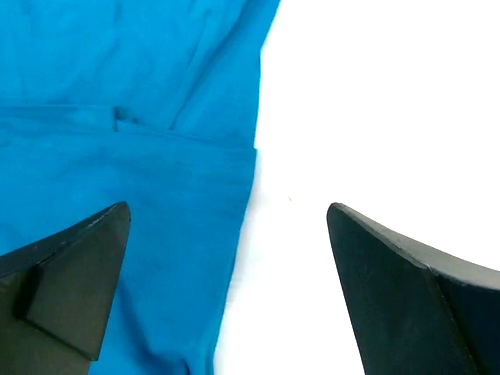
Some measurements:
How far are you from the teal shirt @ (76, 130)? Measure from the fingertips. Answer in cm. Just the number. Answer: 15.0
